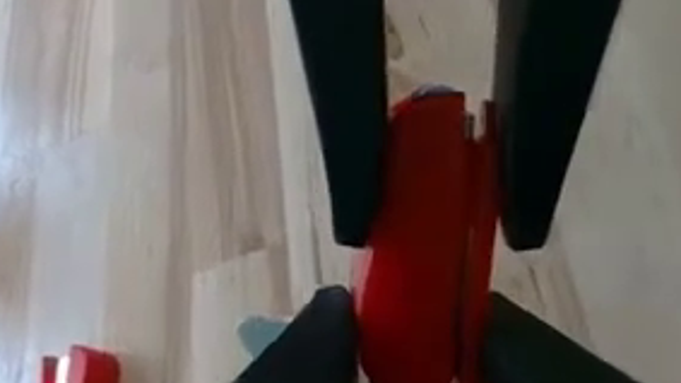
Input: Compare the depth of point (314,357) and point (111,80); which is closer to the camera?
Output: point (314,357)
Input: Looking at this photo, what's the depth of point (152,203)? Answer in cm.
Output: approx. 33.3 cm
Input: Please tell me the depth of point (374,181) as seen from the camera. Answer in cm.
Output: approx. 9.9 cm
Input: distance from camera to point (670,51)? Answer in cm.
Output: approx. 24.9 cm
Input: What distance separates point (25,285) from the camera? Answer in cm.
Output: approx. 35.1 cm
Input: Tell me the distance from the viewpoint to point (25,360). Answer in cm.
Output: approx. 33.1 cm
